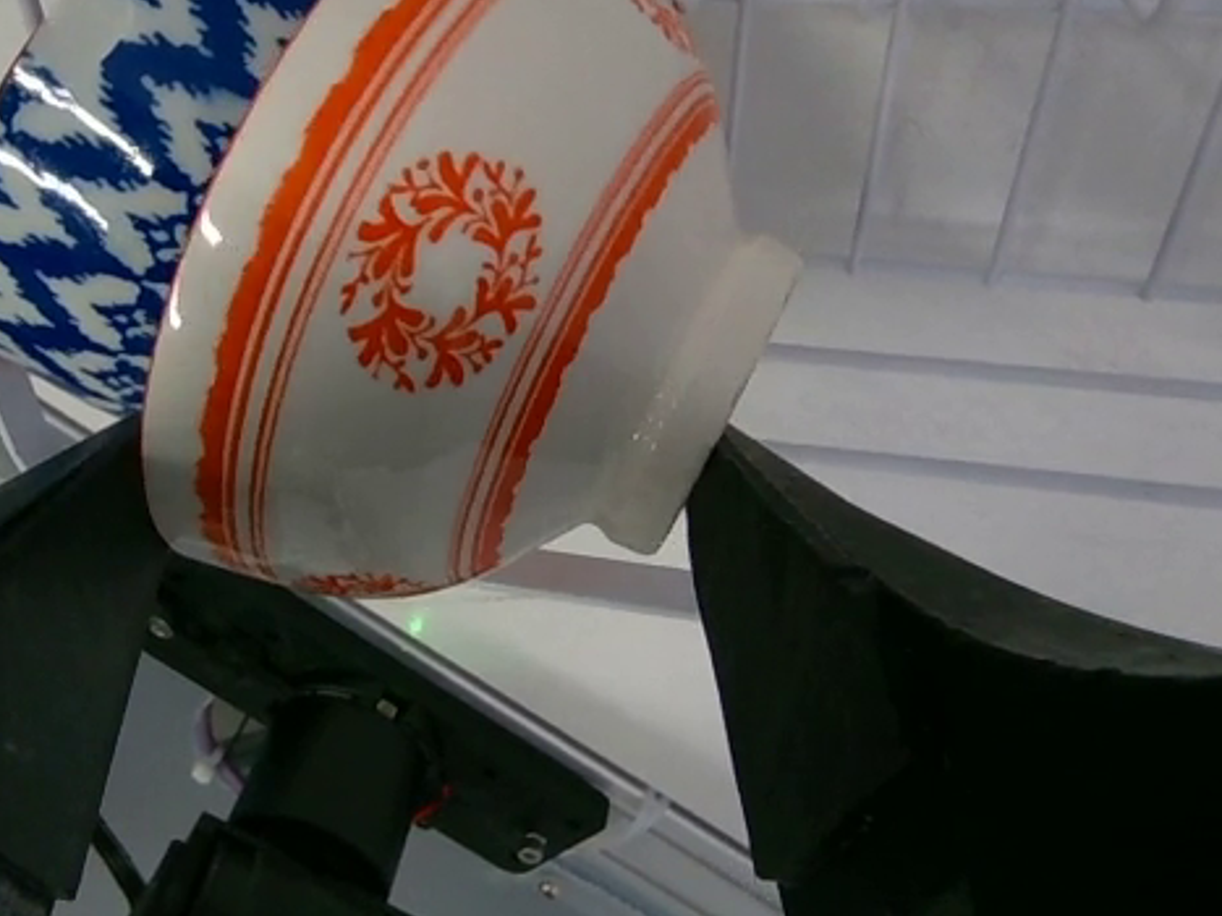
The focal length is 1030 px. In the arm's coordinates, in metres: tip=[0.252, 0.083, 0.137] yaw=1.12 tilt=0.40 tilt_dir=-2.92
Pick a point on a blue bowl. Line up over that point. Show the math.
Blue bowl: pixel (108, 129)
Going straight down, the gripper lands at: (426, 436)
Offset right in the image ≈ -0.043 m
Offset up in the image ≈ 0.043 m
Image right, in the arm's axes = (cos(yaw), sin(yaw)) = (cos(1.12), sin(1.12)) = (0.436, 0.900)
Image up, in the arm's axes = (-sin(yaw), cos(yaw)) = (-0.900, 0.436)
Move = offset right · image right + offset up · image up = -0.043 · (0.436, 0.900) + 0.043 · (-0.900, 0.436) = (-0.057, -0.020) m
Goal = tip + move = (0.252, 0.083) + (-0.057, -0.020) = (0.195, 0.063) m
Distance to move = √((-0.057)² + (-0.020)²) = 0.060 m
Lined up before moving (within 0.02 m)? 0.060 ≥ 0.02, so no
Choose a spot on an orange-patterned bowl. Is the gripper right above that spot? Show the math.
Orange-patterned bowl: pixel (474, 302)
Going straight down, the gripper lands at: (426, 436)
Offset right in the image ≈ 0.011 m
Offset up in the image ≈ 0.034 m
Image right, in the arm's axes = (cos(yaw), sin(yaw)) = (cos(1.12), sin(1.12)) = (0.436, 0.900)
Image up, in the arm's axes = (-sin(yaw), cos(yaw)) = (-0.900, 0.436)
Move = offset right · image right + offset up · image up = 0.011 · (0.436, 0.900) + 0.034 · (-0.900, 0.436) = (-0.026, 0.025) m
Goal = tip + move = (0.252, 0.083) + (-0.026, 0.025) = (0.226, 0.108) m
Distance to move = √((-0.026)² + 0.025²) = 0.036 m
Lined up (within 0.02 m)? 0.036 ≥ 0.02, so no
